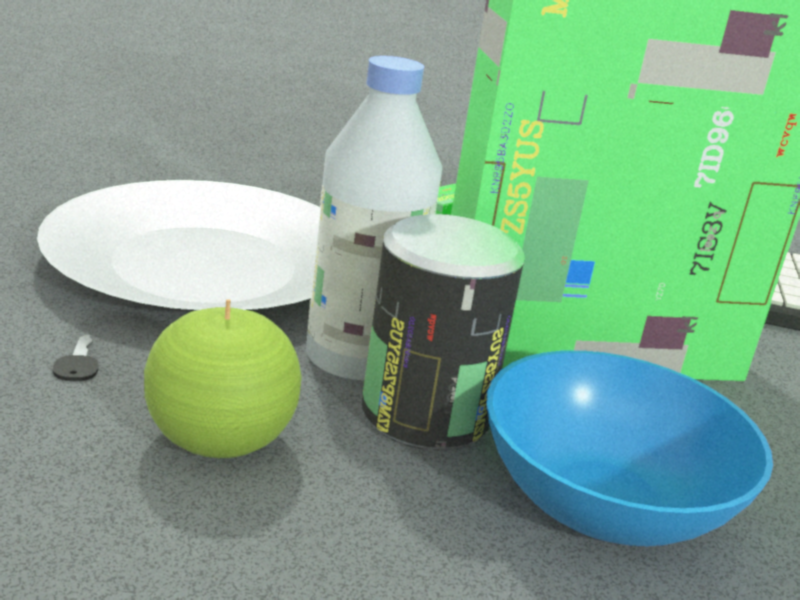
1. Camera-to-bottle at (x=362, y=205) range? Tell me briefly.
Depth: 53.5 cm.
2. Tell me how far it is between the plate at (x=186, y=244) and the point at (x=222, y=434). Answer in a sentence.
The distance is about 28.0 cm.
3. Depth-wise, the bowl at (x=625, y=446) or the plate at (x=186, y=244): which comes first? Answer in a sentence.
The nearer one is the bowl.
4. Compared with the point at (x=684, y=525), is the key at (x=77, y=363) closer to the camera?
no
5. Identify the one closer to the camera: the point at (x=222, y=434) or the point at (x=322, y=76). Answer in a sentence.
The point at (x=222, y=434) is nearer.
